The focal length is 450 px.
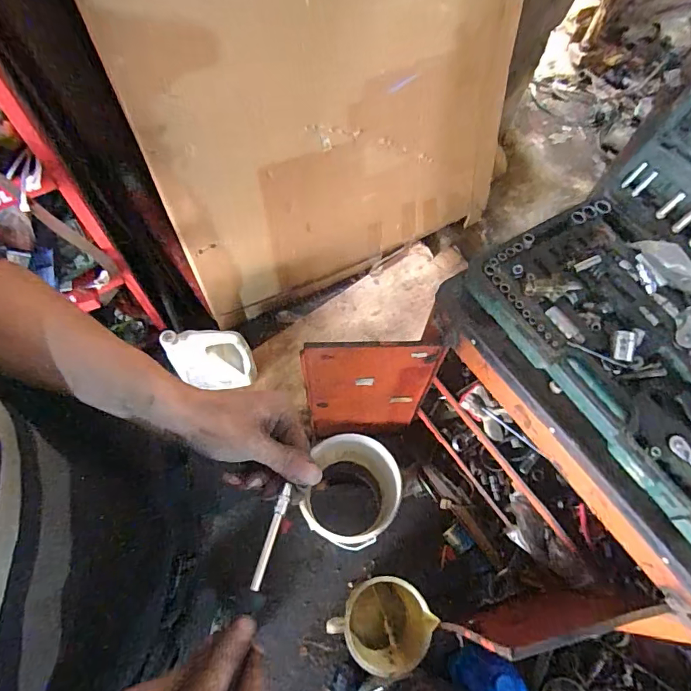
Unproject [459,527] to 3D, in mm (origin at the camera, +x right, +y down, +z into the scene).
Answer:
(327, 522, 1306)

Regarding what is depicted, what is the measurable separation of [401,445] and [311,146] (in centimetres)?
91.4

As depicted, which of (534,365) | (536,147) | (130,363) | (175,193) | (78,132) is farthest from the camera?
(536,147)

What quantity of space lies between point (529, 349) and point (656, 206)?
15.28 inches

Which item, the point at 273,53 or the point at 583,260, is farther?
the point at 273,53

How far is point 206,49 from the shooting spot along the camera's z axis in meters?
0.95

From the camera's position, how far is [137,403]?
1.191 feet

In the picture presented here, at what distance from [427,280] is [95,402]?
60.94 inches

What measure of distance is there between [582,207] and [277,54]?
0.94 metres

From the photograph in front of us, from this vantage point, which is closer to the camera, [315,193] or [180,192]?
[180,192]

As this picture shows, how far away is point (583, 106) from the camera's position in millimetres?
2399

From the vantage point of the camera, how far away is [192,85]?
0.99 meters

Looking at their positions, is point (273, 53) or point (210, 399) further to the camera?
point (273, 53)

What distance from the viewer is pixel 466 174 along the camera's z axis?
1630mm

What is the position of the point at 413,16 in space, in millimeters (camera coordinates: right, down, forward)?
(195, -950, 1314)

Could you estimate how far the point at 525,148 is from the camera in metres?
2.25

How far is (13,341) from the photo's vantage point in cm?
35.3

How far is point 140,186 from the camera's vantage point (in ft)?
3.82

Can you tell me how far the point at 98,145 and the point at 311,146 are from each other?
0.53 m

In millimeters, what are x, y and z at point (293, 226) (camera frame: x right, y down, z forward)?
(-176, -404, 1543)

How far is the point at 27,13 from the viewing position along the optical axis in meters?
0.83

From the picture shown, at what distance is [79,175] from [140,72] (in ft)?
1.11

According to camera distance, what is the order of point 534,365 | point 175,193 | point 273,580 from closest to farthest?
point 534,365 < point 175,193 < point 273,580
